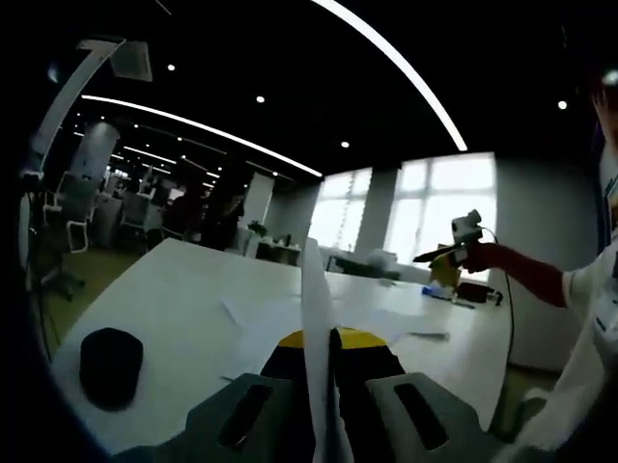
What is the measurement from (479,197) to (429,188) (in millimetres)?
867

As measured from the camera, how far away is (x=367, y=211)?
3.741 m

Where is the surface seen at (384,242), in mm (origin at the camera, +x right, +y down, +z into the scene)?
(951, 173, 3258)

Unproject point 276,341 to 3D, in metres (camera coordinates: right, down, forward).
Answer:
(-0.079, 0.171, 0.277)

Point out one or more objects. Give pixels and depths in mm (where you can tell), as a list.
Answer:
- white sheet (316, 289)
- white table (174, 280): 358 mm

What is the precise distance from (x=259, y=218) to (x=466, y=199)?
5453mm

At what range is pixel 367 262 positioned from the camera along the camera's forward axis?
2932 millimetres

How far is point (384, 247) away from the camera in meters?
3.247

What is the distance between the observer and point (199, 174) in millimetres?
2474

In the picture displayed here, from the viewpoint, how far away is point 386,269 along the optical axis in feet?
8.696

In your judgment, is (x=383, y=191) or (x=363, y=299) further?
(x=383, y=191)

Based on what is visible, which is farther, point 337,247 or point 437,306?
point 337,247

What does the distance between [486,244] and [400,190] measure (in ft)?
10.328

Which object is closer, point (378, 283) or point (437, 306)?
point (437, 306)

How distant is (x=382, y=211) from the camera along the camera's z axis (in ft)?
11.332

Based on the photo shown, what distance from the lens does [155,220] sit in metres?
2.678

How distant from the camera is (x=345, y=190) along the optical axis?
4474 mm

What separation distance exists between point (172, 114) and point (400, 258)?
4985 mm
